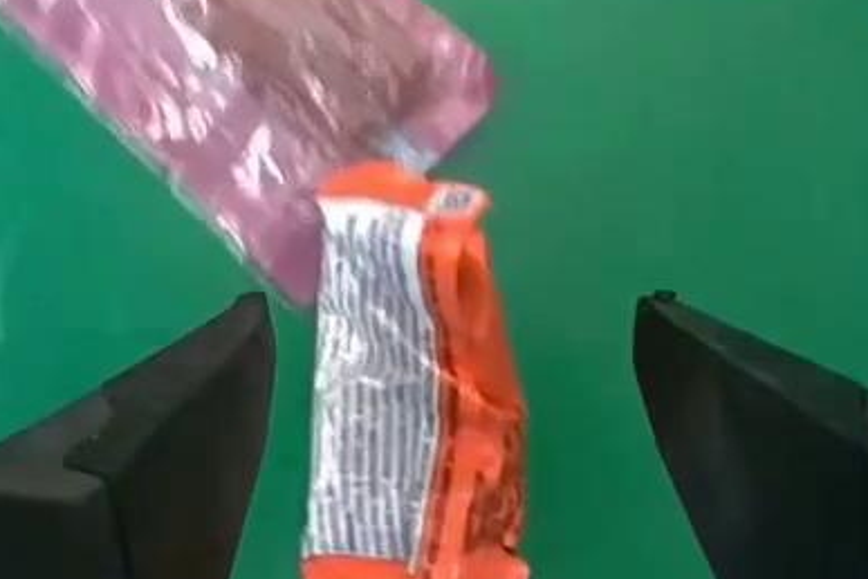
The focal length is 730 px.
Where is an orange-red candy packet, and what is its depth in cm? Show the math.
Position in the image: (409, 407)
Endpoints: (315, 379), (516, 379)
Size in the image = 516 − 315 = 201 px
Real size ≈ 3.6 cm
Depth = focal length × real size ÷ size in the image = 730 × 3.6 ÷ 201 = 13.1 cm
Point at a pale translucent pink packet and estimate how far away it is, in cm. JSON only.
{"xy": [196, 37], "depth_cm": 14.5}
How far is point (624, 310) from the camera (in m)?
0.150
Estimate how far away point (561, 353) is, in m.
0.146
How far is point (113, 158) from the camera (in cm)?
14.0
